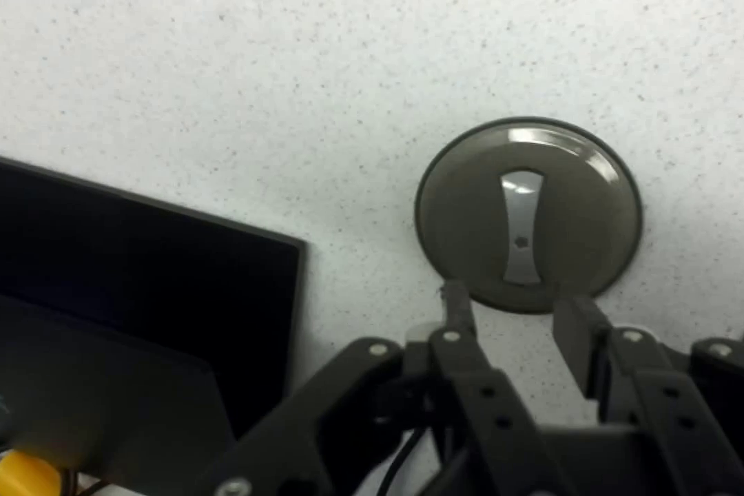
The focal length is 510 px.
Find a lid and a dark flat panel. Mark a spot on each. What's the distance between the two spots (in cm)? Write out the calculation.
Lid: pixel (586, 213), depth ≈ 26.0 cm
Dark flat panel: pixel (249, 275), depth ≈ 29.7 cm
Gap across the image ≈ 18.9 cm
Depth gap = 29.7 − 26.0 = 3.7 cm
Distance = √(gap across the image² + depth gap²) = √(18.9² + 3.7²) = 19.3 cm
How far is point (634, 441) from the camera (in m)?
0.093
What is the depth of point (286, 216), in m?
0.298
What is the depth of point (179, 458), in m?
0.281
